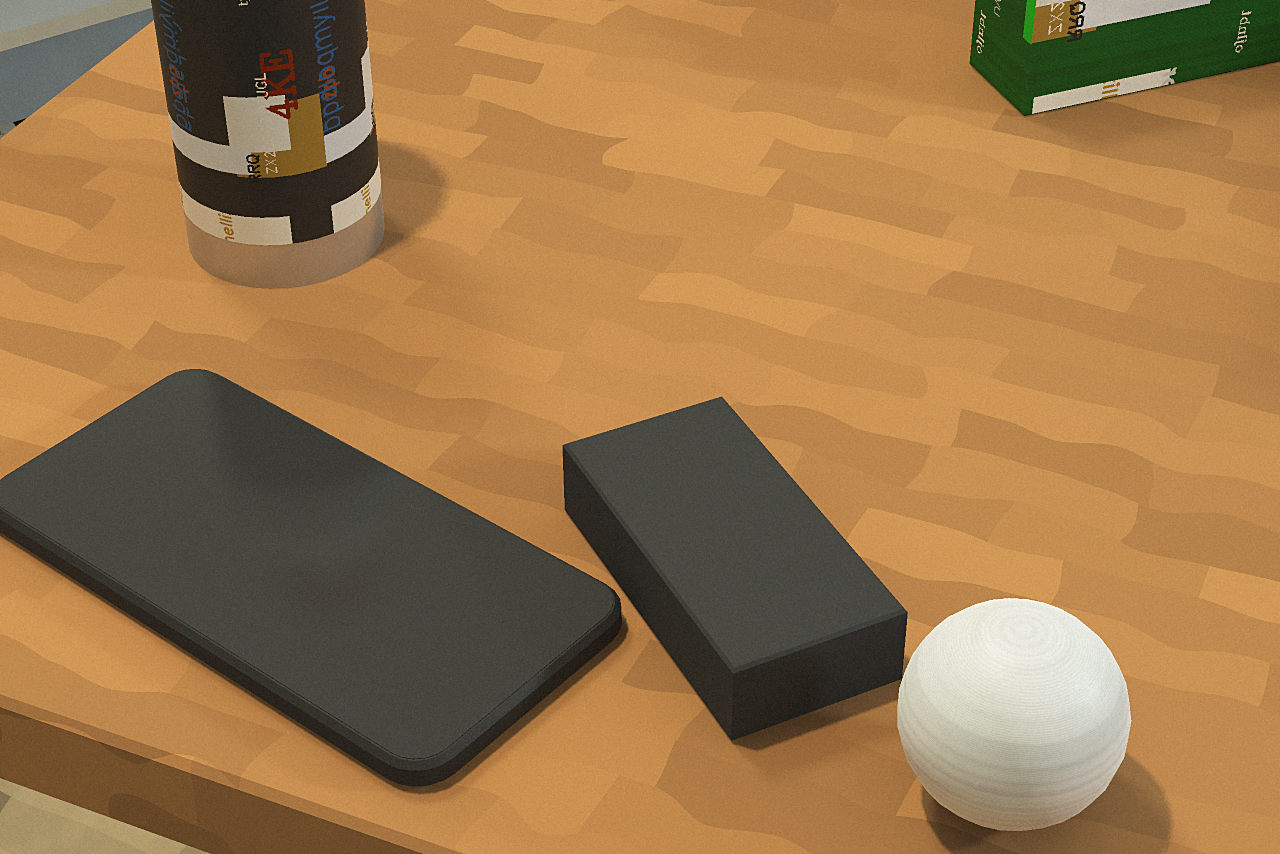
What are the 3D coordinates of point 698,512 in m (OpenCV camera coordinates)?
(0.014, 0.020, 0.541)

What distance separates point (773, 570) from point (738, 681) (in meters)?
0.034

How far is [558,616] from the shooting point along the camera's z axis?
21.02 inches

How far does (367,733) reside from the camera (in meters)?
0.504

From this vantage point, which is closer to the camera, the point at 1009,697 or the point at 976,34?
the point at 1009,697

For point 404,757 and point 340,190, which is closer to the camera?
point 404,757

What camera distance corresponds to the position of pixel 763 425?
1.983ft

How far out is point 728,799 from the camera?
19.64 inches

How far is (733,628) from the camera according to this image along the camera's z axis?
50.9 centimetres

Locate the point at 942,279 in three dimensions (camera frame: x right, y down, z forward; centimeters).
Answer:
(8.7, -4.3, 65.8)

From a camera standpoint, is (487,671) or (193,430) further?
(193,430)

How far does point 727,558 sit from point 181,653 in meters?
0.131

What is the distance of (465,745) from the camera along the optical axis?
503mm

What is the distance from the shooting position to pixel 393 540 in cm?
55.6

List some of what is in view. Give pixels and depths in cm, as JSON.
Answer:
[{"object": "box", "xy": [733, 567], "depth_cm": 52.6}]

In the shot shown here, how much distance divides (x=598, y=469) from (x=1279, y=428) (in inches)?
7.31

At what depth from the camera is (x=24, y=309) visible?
2.132 ft
